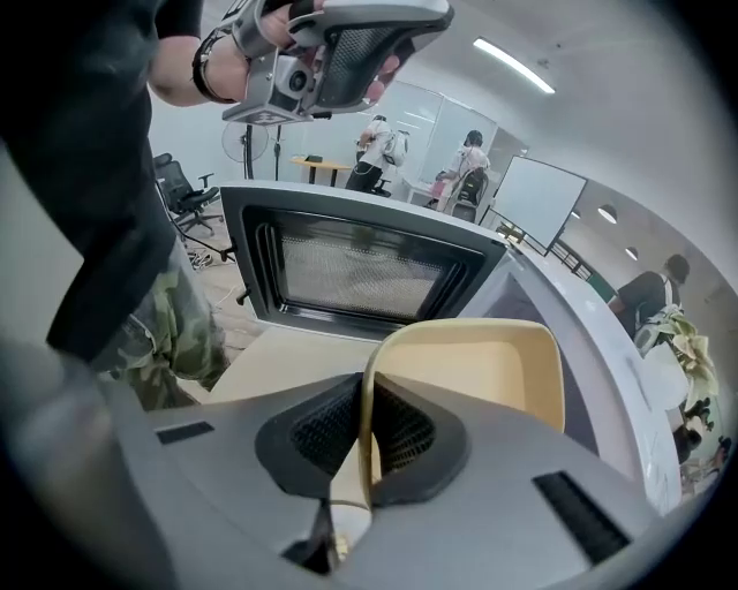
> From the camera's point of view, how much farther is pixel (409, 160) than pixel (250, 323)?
170.1 centimeters
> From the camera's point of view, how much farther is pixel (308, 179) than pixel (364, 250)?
275.8 centimeters
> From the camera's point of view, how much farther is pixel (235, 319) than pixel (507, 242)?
94.5 centimeters
